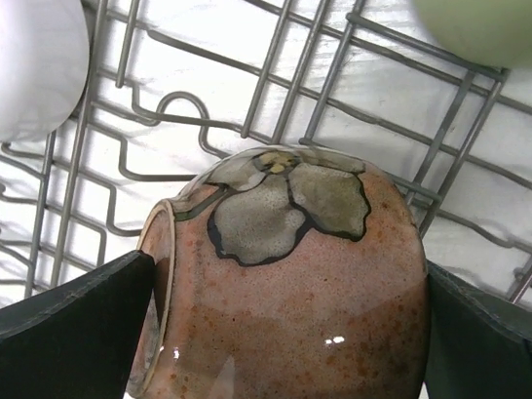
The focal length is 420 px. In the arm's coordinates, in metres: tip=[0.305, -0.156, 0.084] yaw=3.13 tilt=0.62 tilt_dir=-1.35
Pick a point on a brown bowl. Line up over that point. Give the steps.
Brown bowl: pixel (284, 347)
Spot straight below the gripper: (277, 264)
Error right in the image ≈ 0.012 m
Error up in the image ≈ 0.001 m
Image right, in the arm's axes = (cos(yaw), sin(yaw)) = (cos(3.13), sin(3.13)) = (-1.000, 0.012)
Image up, in the arm's axes = (-sin(yaw), cos(yaw)) = (-0.012, -1.000)
Move = error right × image right + error up × image up = 0.012 × (-1.000, 0.012) + 0.001 × (-0.012, -1.000) = (-0.012, -0.001) m
New position = tip + move = (0.305, -0.156) + (-0.012, -0.001) = (0.293, -0.157) m
Length of the move = √((-0.012)² + (-0.001)²) = 0.012 m
Lined up already (within 0.02 m)? 0.012 < 0.02, so yes
